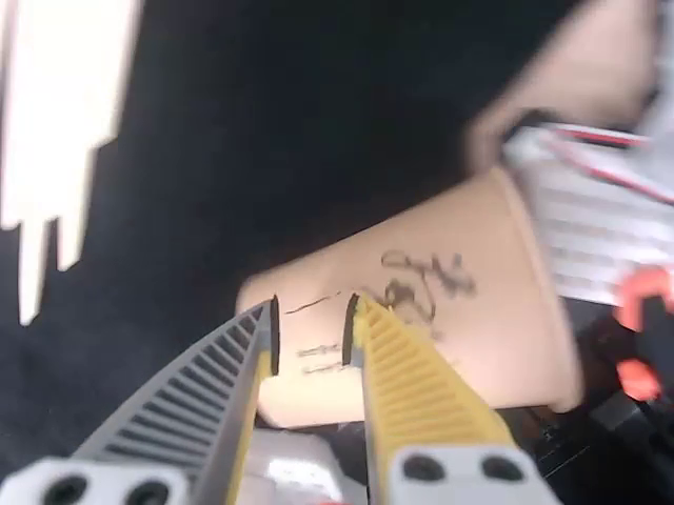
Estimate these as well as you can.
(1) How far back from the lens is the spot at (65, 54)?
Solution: 6.0 inches.
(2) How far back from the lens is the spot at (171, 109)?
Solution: 6.3 inches.
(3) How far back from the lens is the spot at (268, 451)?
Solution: 8.6 inches.
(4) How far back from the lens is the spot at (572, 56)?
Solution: 5.9 inches.
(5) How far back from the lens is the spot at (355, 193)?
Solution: 6.8 inches.
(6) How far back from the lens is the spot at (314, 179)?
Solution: 6.7 inches.
